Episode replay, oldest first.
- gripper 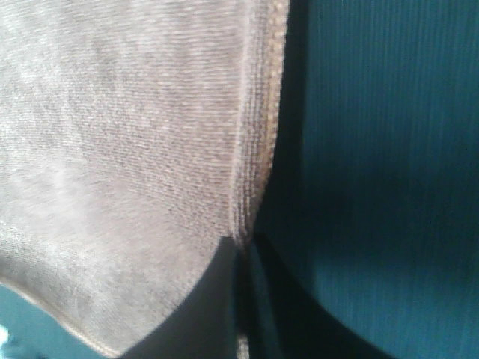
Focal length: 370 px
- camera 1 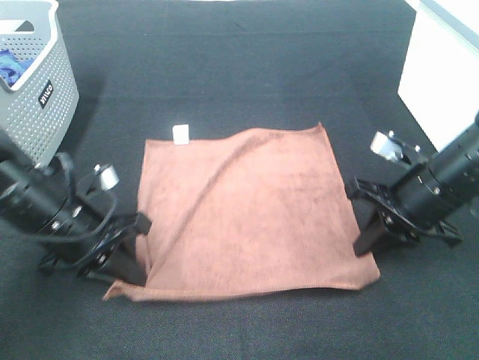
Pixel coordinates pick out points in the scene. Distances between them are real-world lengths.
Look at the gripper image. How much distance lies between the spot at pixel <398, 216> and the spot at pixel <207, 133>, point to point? 0.064 meters
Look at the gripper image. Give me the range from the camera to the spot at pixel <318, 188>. 0.116 meters
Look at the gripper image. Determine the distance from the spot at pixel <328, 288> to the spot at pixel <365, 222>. 0.032 meters
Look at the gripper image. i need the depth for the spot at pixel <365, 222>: 0.113 meters
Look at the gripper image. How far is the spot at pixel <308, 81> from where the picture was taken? 0.107 meters
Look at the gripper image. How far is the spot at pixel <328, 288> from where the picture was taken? 0.130 meters
